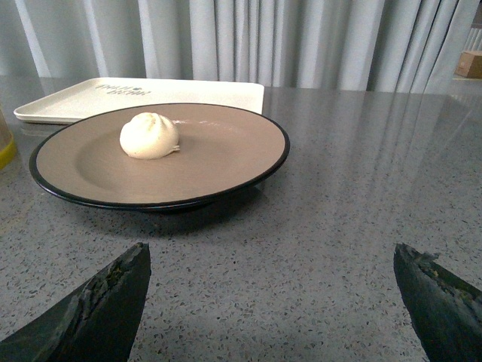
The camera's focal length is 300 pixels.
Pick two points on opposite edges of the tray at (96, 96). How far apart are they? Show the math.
True span ≈ 41.3 cm
Edges: (28, 103), (263, 91)
Span in the image = sqrt((263 - 28)^2 + (103 - 91)^2) = 235 px
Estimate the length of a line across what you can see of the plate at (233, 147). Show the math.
True span ≈ 20.3 cm
Edges: (31, 156), (286, 156)
Span in the image = 286 - 31 = 255 px
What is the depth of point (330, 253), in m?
0.22
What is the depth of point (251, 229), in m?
0.24
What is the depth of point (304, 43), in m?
0.65
